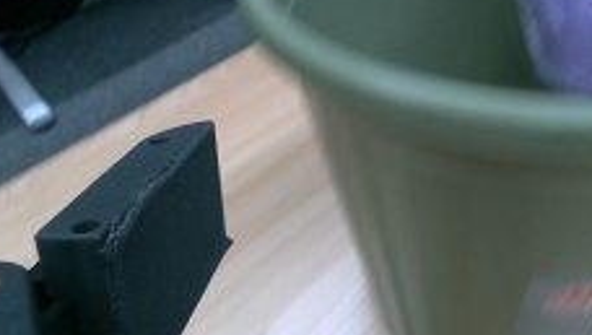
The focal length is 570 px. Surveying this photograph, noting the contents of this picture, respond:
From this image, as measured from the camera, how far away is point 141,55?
6.009 ft

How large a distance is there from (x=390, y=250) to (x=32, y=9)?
2.080 metres

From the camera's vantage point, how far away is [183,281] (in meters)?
0.090

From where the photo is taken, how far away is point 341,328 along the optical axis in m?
0.308

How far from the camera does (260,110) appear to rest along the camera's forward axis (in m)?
0.462

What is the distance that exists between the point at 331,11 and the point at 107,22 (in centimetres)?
193.1

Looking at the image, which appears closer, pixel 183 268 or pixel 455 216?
pixel 183 268

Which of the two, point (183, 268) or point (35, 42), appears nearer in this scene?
point (183, 268)

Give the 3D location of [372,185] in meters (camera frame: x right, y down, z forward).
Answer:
(0.026, 0.006, 0.188)

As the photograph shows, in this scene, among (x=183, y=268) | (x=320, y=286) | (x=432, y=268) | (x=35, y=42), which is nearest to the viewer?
(x=183, y=268)

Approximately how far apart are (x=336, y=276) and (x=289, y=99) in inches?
7.07

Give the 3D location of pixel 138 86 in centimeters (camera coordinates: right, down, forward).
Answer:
(-44.3, -23.4, 170.8)

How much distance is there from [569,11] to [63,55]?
192.9 cm

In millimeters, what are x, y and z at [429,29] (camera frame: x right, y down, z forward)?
(73, -75, 296)

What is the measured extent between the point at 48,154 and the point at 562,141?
5.208ft

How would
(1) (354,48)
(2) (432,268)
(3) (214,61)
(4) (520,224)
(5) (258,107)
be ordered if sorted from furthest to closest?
(3) (214,61)
(5) (258,107)
(1) (354,48)
(2) (432,268)
(4) (520,224)

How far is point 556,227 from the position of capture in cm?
15.5

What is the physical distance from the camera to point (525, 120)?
0.401ft

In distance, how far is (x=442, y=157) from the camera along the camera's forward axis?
0.493ft

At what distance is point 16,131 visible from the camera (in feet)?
5.425

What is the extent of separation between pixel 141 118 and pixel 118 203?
1.376 feet

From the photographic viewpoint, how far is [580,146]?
0.402 ft

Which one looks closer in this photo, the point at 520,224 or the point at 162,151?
the point at 162,151
